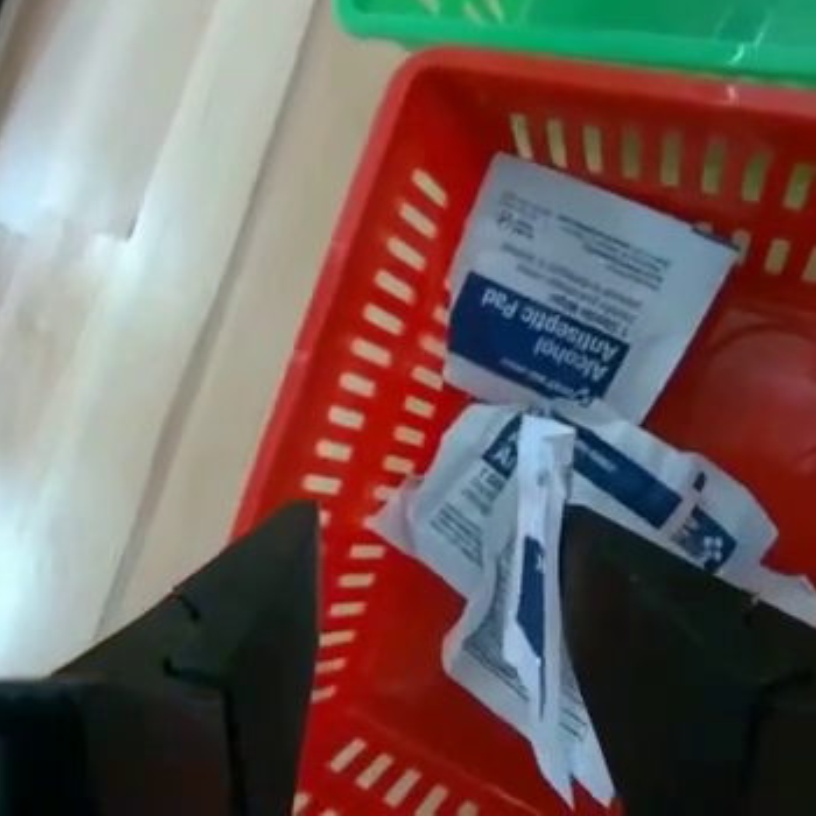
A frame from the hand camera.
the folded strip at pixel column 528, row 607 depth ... 6 inches
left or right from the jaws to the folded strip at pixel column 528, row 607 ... right
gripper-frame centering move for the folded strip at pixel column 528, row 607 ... right 1 inch, down 1 inch
